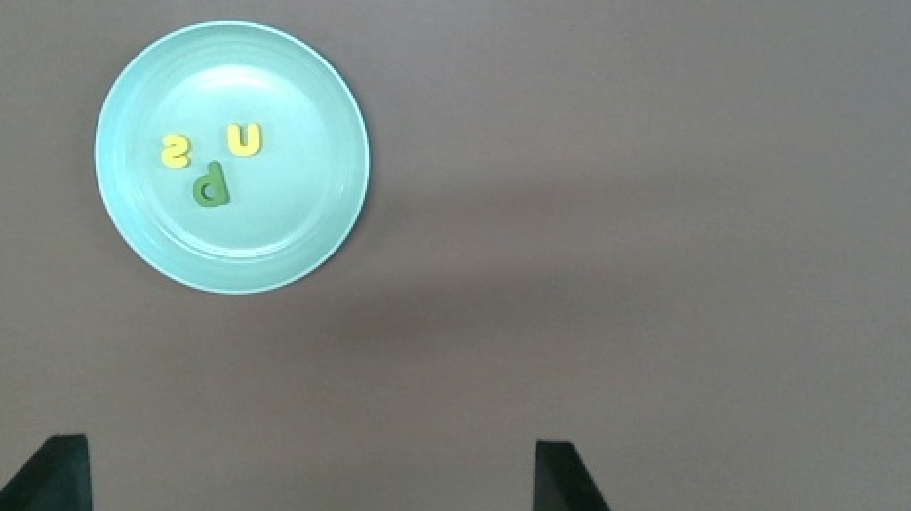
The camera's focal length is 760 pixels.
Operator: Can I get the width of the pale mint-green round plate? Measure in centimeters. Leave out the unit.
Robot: 19.8
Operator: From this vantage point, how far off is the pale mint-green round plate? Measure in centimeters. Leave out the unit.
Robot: 56.0
